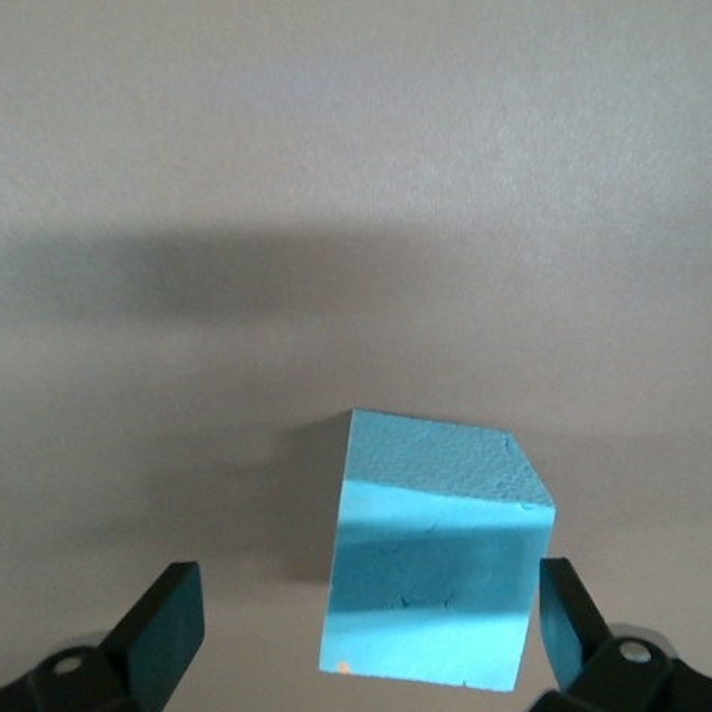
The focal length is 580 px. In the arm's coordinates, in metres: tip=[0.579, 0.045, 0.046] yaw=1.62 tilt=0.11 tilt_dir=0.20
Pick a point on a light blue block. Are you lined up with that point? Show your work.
Light blue block: pixel (438, 571)
Spot straight below the gripper: (372, 567)
Offset right in the image ≈ 0.018 m
Offset up in the image ≈ 0.003 m
Image right, in the arm's axes = (cos(yaw), sin(yaw)) = (cos(1.62), sin(1.62)) = (-0.049, 0.999)
Image up, in the arm's axes = (-sin(yaw), cos(yaw)) = (-0.999, -0.049)
Move = offset right × image right + offset up × image up = 0.018 × (-0.049, 0.999) + 0.003 × (-0.999, -0.049) = (-0.004, 0.018) m
New position = tip + move = (0.579, 0.045) + (-0.004, 0.018) = (0.575, 0.063) m
Distance to move = √((-0.004)² + 0.018²) = 0.018 m
Lined up (within 0.02 m)? 0.018 < 0.02, so yes
